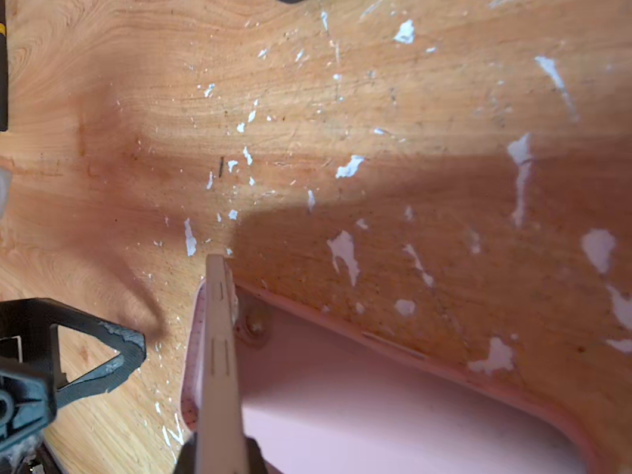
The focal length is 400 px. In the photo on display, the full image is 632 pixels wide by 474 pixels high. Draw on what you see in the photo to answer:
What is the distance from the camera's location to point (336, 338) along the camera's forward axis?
0.525ft

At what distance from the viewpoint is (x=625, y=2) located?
0.375 ft

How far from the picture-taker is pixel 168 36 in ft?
0.73

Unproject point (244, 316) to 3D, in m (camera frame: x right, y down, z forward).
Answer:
(-0.035, 0.035, 0.186)

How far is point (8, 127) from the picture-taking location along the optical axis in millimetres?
426

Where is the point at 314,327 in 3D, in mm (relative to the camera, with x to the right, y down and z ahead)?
(-2, 34, 166)

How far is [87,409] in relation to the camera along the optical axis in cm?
29.8

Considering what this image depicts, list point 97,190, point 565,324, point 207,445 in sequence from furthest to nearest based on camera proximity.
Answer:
point 97,190, point 565,324, point 207,445

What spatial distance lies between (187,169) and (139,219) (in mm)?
59

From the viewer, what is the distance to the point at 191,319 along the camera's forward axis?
21.2 centimetres

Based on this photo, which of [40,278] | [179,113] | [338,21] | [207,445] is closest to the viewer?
[207,445]

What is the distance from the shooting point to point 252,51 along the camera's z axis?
183 mm

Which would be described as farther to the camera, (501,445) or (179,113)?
(179,113)

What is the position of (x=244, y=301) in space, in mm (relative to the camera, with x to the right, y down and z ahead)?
(-35, 29, 187)

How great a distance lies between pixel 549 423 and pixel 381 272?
0.188 ft

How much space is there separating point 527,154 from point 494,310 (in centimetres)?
4.2

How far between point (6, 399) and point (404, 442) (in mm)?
134

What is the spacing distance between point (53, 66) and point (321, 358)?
0.36m

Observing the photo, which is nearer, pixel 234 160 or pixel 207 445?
pixel 207 445

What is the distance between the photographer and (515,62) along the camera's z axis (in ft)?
0.41

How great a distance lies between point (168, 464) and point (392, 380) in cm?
16.2

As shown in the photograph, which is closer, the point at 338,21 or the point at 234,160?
the point at 338,21

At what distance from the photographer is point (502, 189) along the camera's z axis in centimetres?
12.9
